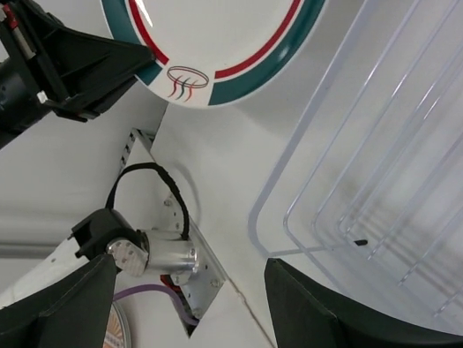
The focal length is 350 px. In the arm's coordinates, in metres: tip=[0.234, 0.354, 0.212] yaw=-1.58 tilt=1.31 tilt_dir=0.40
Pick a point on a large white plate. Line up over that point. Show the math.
Large white plate: at (220, 49)
Where the gripper would land: (423, 277)
Gap right in the picture ~ -0.049 m
Gap up in the picture ~ 0.170 m
Picture right, in the arm's axes = (cos(yaw), sin(yaw)) = (cos(-1.58), sin(-1.58)) = (-0.009, -1.000)
Picture up, in the arm's axes = (-sin(yaw), cos(yaw)) = (1.000, -0.009)
Move = gap right * picture right + gap up * picture up = -0.049 * (-0.009, -1.000) + 0.170 * (1.000, -0.009) = (0.170, 0.047) m
Goal = tip + move = (0.234, 0.354) + (0.170, 0.047) = (0.404, 0.401) m
Length of the move = sqrt(0.170**2 + 0.047**2) = 0.176 m
Lined up before the move (within 0.02 m)? 0.176 >= 0.02, so no
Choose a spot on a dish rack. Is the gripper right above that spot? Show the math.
Dish rack: at (375, 209)
Where the gripper would land: (423, 277)
Gap right in the picture ~ -0.030 m
Gap up in the picture ~ 0.062 m
Picture right, in the arm's axes = (cos(yaw), sin(yaw)) = (cos(-1.58), sin(-1.58)) = (-0.009, -1.000)
Picture up, in the arm's axes = (-sin(yaw), cos(yaw)) = (1.000, -0.009)
Move = gap right * picture right + gap up * picture up = -0.030 * (-0.009, -1.000) + 0.062 * (1.000, -0.009) = (0.062, 0.029) m
Goal = tip + move = (0.234, 0.354) + (0.062, 0.029) = (0.296, 0.383) m
Length of the move = sqrt(0.062**2 + 0.029**2) = 0.068 m
Lined up (within 0.02 m)? 0.068 >= 0.02, so no
